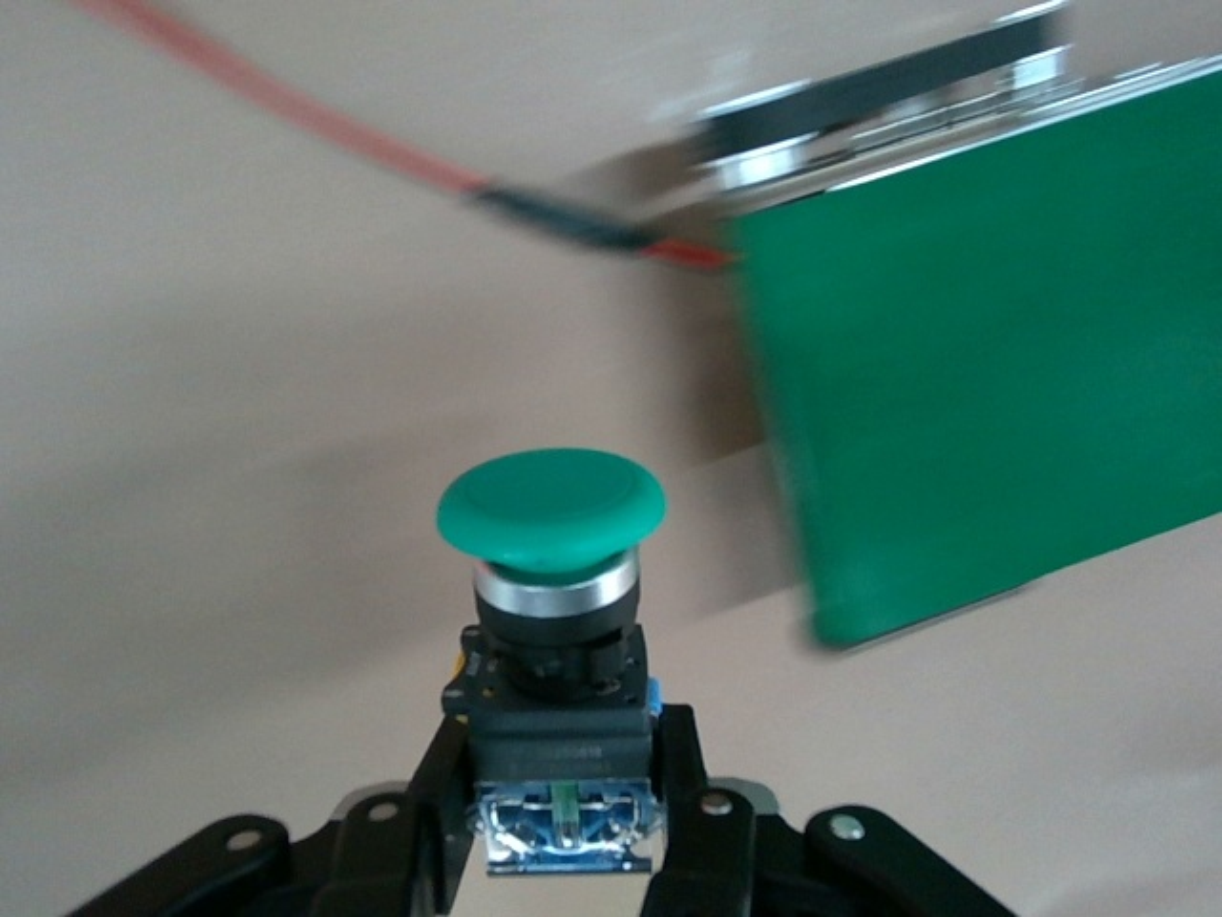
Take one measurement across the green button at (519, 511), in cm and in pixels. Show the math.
Actual span ≈ 3.9 cm
Opposite edges: (438, 511), (663, 511)
Span in pixels = 663 - 438 = 225 px
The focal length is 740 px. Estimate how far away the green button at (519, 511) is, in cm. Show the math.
Depth = focal length × actual span / span in pixels = 740 × 3.9 / 225 = 12.8 cm
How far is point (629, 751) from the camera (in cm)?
13.3
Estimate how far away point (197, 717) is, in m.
0.291
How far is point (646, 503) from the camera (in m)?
0.130
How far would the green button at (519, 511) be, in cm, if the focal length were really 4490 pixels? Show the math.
Depth = focal length × actual span / span in pixels = 4490 × 3.9 / 225 = 77.8 cm
